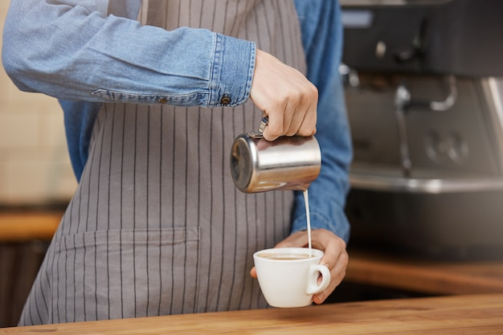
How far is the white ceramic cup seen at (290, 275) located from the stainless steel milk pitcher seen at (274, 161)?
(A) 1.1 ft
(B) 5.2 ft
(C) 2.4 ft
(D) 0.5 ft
D
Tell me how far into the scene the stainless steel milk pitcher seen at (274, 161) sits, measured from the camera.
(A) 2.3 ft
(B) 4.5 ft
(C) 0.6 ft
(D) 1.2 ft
B
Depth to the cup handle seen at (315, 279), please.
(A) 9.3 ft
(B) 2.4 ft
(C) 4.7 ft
C
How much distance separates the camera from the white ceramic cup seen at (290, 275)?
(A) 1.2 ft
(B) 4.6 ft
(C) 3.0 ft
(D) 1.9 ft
B
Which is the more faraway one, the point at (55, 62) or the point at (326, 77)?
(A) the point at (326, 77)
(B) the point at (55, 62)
A
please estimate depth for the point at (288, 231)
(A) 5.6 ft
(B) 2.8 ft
A
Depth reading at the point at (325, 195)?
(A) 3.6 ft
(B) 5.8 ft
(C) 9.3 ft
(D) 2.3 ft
B
